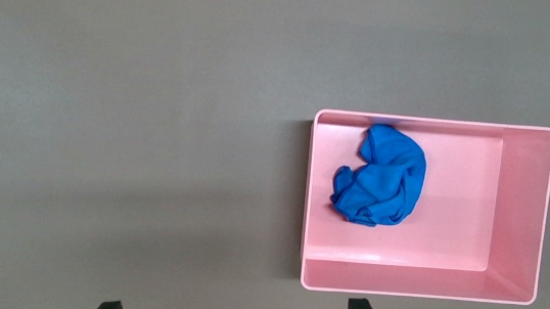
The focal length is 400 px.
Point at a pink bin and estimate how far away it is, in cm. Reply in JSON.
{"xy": [525, 214], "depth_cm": 56.2}
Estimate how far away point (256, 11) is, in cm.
60.1
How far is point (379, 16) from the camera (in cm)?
60.2
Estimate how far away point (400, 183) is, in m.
0.582
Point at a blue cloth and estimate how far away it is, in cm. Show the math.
Pixel: (379, 175)
Opposite edges: (352, 221), (412, 139)
Apparent size = sqrt((412 - 352)^2 + (221 - 139)^2) = 102 px
True size: about 15.3 cm
Depth = focal length * true size / apparent size = 400 * 15.3 / 102 = 60.0 cm
